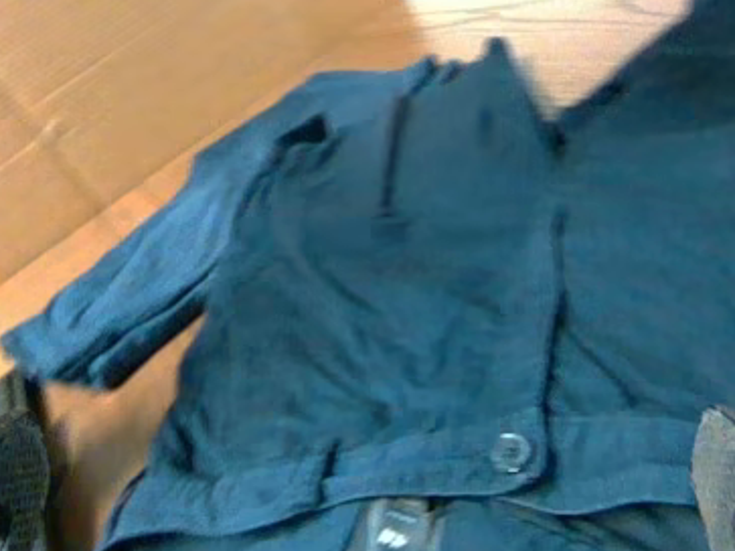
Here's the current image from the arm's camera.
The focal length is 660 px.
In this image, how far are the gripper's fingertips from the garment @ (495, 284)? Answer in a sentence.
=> I'd put it at 0.275 meters.
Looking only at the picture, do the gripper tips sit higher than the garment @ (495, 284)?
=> No.
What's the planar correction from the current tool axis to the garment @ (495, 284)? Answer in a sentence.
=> You'd move 0.070 meters to the right and 0.110 meters down.
